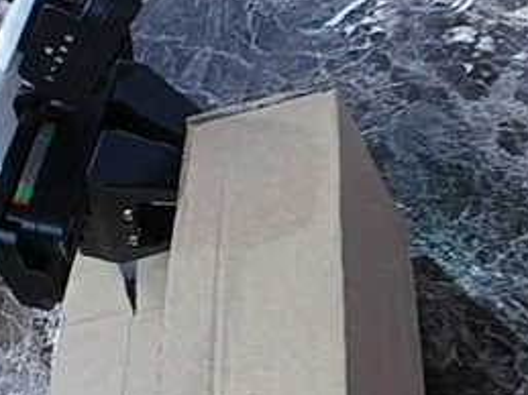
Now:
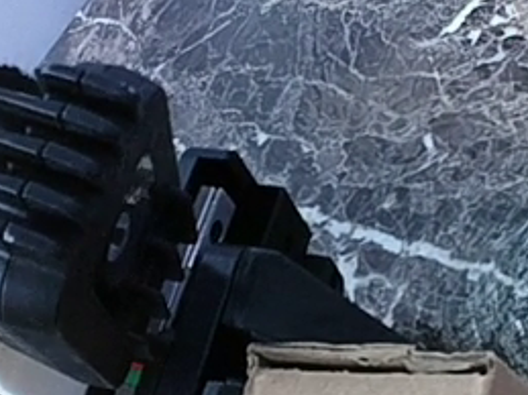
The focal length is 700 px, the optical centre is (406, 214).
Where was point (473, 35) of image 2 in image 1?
[349, 29]
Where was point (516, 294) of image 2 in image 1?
hidden
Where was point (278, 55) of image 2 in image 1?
[190, 30]
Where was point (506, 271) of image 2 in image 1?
hidden
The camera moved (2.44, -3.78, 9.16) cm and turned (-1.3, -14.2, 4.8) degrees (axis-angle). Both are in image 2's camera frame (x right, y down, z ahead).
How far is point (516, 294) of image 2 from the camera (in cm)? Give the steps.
In image 1: hidden, so can't triangulate
Depth ~ 20.8 cm
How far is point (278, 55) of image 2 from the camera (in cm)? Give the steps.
In image 1: (190, 30)
Lens distortion: too large to triangulate
Depth ~ 33.6 cm
